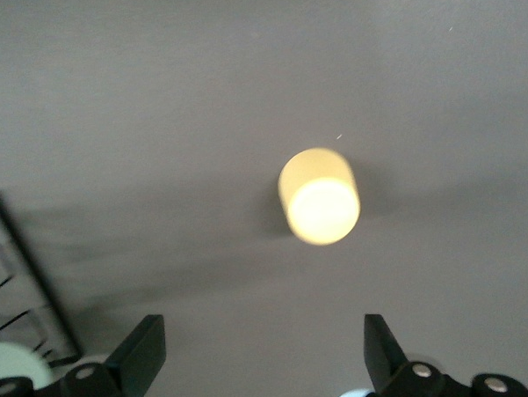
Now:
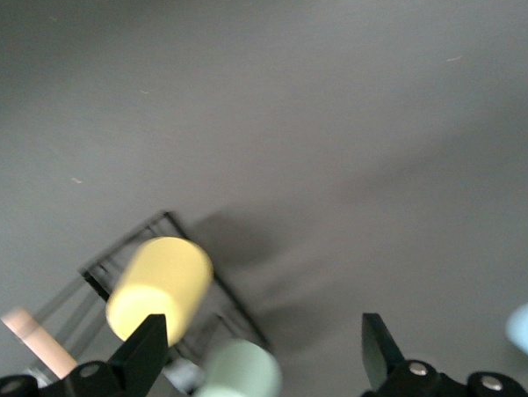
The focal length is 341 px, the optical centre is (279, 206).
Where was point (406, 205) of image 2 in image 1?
[263, 269]
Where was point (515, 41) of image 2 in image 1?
[418, 143]
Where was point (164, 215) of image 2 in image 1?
out of view
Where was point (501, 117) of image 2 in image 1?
[384, 214]
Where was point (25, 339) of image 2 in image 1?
out of view
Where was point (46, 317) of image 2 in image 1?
out of view
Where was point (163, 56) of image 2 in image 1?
[22, 27]
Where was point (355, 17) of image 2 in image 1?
[254, 59]
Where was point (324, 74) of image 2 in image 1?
[205, 109]
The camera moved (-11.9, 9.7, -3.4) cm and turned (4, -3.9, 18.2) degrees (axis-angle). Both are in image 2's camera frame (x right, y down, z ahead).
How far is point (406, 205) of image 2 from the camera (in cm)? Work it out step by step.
In image 1: (263, 269)
Lens distortion: small
Without the rotation = (263, 269) rotated by (-4, 3.9, -18.2) degrees = (310, 292)
Disparity in x = 310 - 406 = -96 px
Pixels from centre = 310 - 279 = 31 px
Depth = (focal length * move right - pixels from centre * move ahead) / disparity = (341 * (-11.9) - 31 * (-3.4)) / (-96) = (-4057.9 - (-105.4)) / (-96) = -3952.5 / (-96) = 41.2 cm
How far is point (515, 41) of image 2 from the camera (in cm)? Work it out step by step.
In image 1: (418, 143)
Lens distortion: small
Without the rotation = (418, 143) rotated by (-4, 3.9, -18.2) degrees = (420, 121)
Disparity in x = 420 - 515 = -95 px
Pixels from centre = 420 - 279 = 141 px
Depth = (focal length * move right - pixels from centre * move ahead) / disparity = (341 * (-11.9) - 141 * (-3.4)) / (-95) = (-4057.9 - (-479.4)) / (-95) = -3578.5 / (-95) = 37.7 cm
